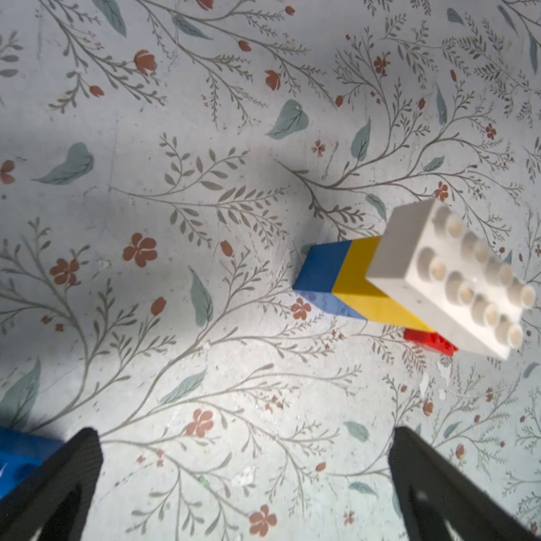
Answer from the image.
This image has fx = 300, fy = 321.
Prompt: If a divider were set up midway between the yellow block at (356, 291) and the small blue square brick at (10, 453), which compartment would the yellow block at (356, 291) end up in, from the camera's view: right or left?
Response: Right.

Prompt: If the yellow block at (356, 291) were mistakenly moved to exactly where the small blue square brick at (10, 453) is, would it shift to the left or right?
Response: Left.

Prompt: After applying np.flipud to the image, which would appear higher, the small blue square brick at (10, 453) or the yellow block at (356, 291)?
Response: The small blue square brick.

